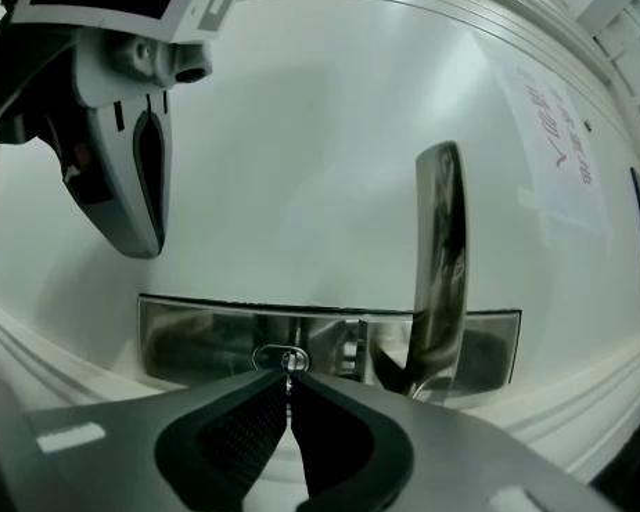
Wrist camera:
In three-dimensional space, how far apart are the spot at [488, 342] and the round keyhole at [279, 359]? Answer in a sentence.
They're about 0.164m apart.
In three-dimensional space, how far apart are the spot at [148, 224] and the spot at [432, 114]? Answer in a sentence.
They're about 0.244m apart.
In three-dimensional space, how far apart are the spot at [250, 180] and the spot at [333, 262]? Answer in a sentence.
They're about 0.089m apart.
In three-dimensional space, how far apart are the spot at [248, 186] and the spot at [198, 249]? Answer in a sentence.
They're about 0.062m apart.
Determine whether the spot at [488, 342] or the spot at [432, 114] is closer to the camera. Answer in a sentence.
The spot at [488, 342] is nearer the lens.
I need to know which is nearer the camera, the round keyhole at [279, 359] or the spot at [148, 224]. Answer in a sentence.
That would be the spot at [148, 224].
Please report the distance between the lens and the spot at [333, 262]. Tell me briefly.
About 0.148m from the camera.
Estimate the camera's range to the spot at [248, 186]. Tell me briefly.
Roughly 0.152m from the viewpoint.
